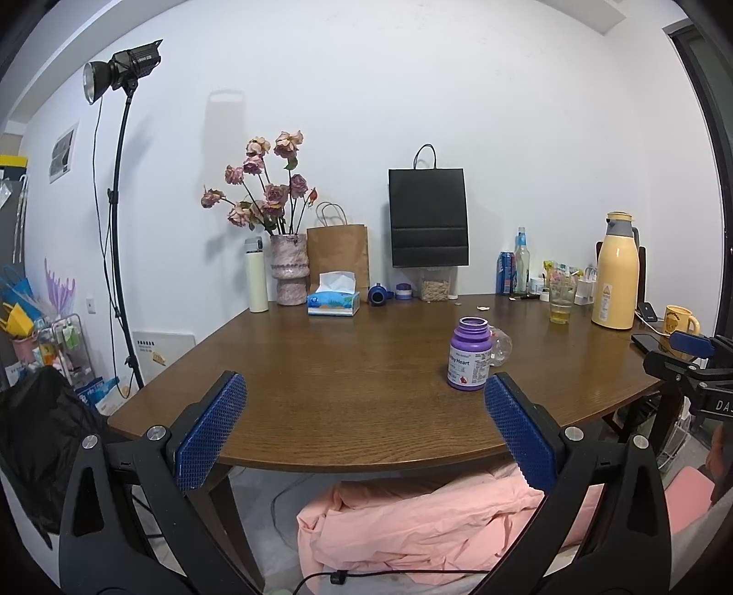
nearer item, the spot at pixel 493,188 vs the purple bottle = The purple bottle.
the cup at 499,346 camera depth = 43.6 cm.
